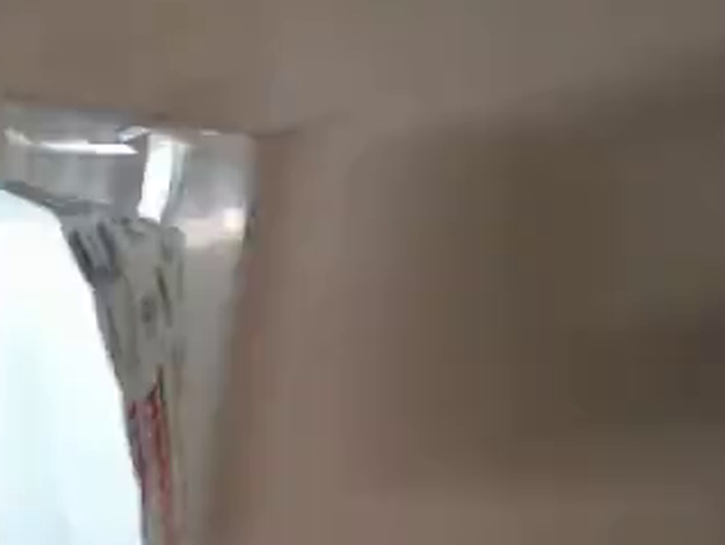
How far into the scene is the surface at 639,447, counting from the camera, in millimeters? Its depth is about 351 millimeters.
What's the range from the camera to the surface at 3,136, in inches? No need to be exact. Its depth is about 16 inches.
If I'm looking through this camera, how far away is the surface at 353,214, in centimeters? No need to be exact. Its depth is about 37 centimeters.
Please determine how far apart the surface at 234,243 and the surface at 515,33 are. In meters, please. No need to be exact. roughly 0.14 meters
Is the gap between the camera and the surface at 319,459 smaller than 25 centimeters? no
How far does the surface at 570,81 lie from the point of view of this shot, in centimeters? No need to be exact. Close to 34 centimeters.
